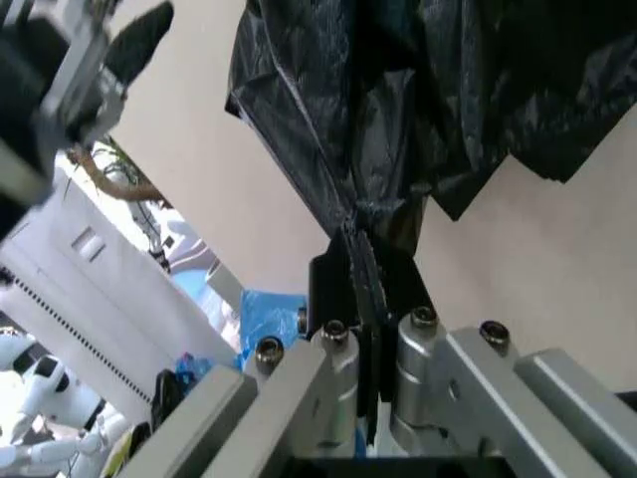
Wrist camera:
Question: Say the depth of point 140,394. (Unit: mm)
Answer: Somewhere near 1030mm.

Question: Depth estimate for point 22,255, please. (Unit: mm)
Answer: That's 913mm.

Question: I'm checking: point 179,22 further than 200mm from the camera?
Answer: Yes

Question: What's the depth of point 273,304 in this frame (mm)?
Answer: 629mm from the camera.

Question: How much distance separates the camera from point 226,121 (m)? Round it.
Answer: I'd say 0.48m.

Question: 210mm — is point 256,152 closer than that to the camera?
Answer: No

